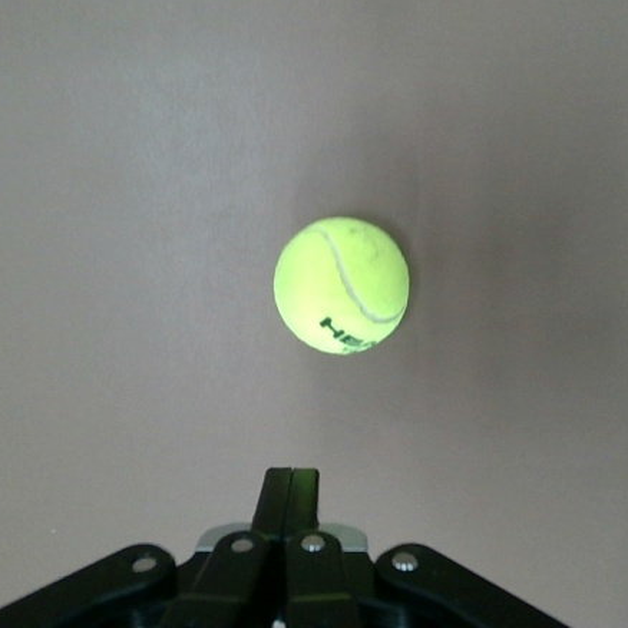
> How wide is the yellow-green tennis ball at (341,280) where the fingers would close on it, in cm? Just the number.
6.2
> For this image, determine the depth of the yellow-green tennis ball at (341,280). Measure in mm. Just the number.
245
